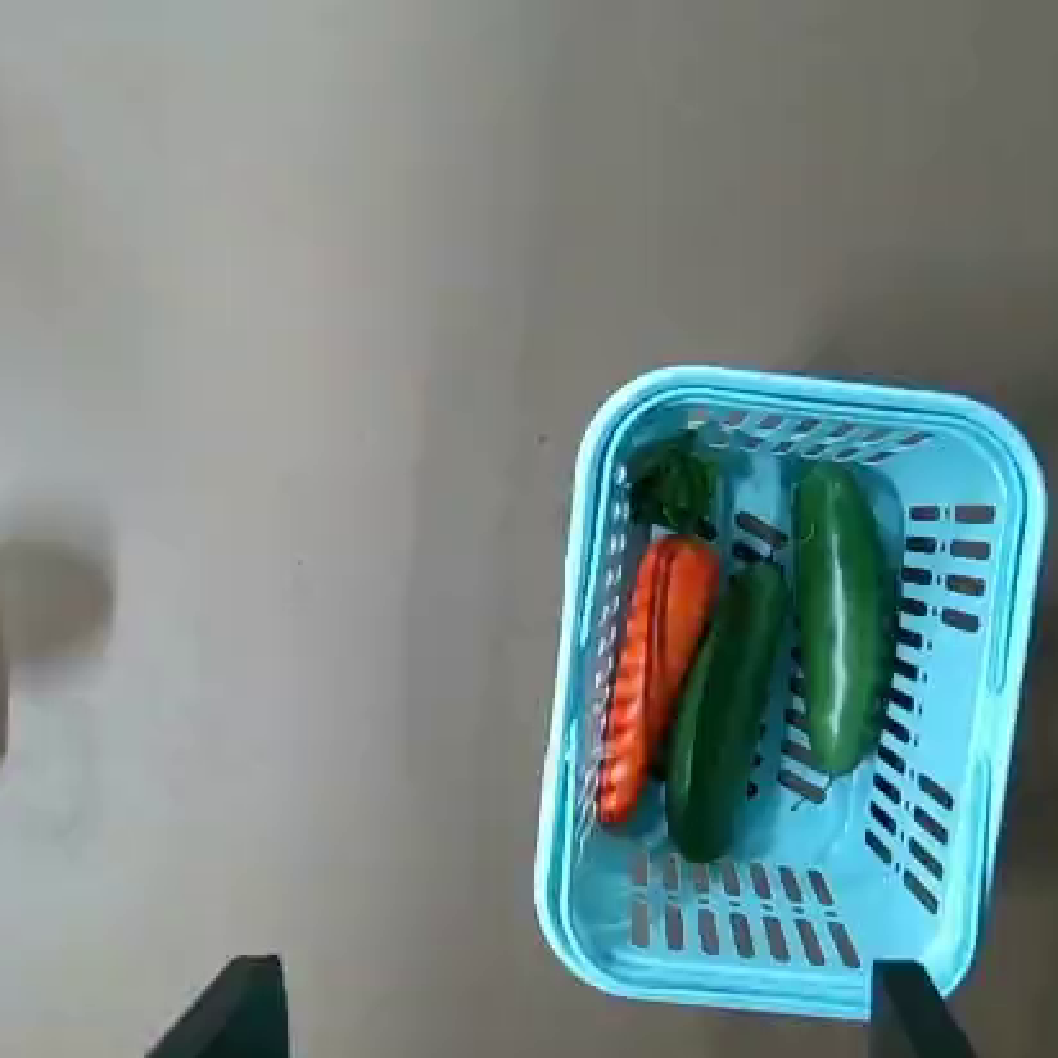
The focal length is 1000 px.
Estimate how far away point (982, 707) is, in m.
0.442
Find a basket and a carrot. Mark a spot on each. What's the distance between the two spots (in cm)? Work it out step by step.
Basket: pixel (856, 871), depth ≈ 55.2 cm
Carrot: pixel (674, 591), depth ≈ 52.8 cm
Difference in the image plane ≈ 18.6 cm
Depth difference = 55.2 - 52.8 = 2.4 cm
Straight-line distance = √(difference in the image plane² + depth difference²) = √(18.6² + 2.4²) = 18.8 cm
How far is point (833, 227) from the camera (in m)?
0.551
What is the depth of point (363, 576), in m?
0.568
